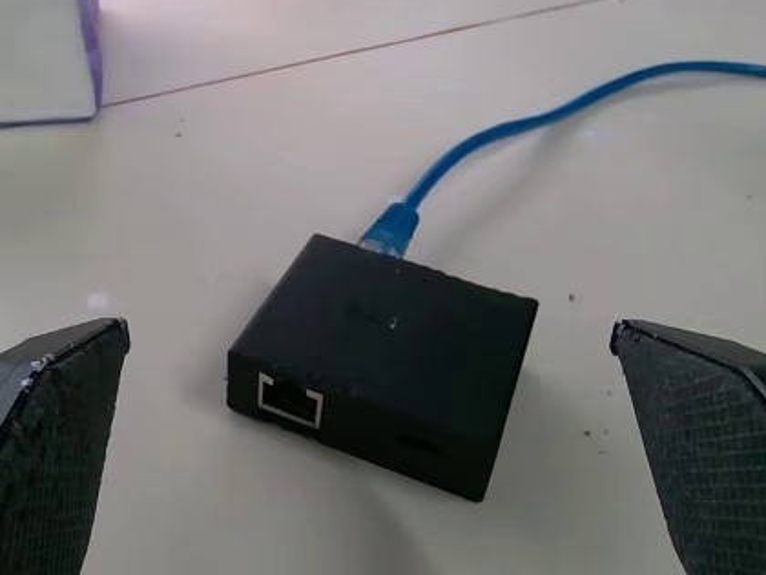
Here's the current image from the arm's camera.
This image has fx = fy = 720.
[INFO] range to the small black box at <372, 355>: 14.5 cm.
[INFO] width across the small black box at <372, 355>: 5.4 cm.
